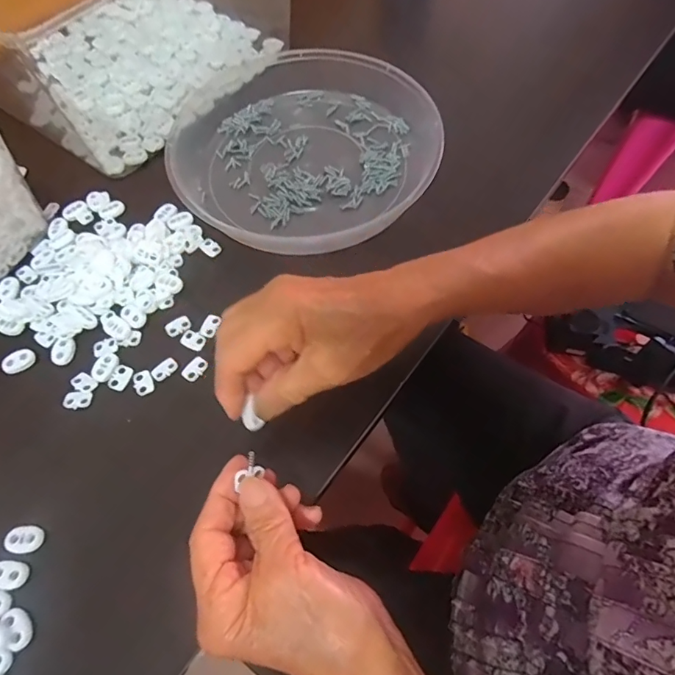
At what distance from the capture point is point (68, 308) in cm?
37.0

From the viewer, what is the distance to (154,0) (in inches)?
23.22

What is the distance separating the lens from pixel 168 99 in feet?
1.59

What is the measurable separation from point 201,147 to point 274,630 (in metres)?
0.42

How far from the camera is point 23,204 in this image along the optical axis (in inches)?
15.51

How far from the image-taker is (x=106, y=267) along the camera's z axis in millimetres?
378

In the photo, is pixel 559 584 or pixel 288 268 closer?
pixel 559 584

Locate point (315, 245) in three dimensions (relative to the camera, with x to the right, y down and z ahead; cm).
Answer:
(-1.8, -7.3, 38.2)

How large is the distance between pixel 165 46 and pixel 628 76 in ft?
2.21

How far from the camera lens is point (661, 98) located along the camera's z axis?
2.969 ft

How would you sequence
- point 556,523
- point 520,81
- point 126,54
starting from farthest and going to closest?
point 520,81
point 126,54
point 556,523

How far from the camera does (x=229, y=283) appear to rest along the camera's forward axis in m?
0.39

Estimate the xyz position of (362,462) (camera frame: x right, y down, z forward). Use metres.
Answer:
(0.055, 0.279, 1.065)

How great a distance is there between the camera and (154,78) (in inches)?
19.82

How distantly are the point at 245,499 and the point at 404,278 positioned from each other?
14.9cm

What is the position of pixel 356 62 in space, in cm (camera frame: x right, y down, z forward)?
(1.8, -26.5, 46.0)

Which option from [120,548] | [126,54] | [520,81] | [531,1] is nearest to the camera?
[120,548]

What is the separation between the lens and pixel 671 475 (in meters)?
0.26

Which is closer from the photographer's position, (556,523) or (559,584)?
(559,584)

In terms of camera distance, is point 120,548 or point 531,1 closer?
point 120,548

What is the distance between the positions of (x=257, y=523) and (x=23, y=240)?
0.33 meters

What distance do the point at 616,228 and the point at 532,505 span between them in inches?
8.24

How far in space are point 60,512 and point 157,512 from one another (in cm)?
7.5
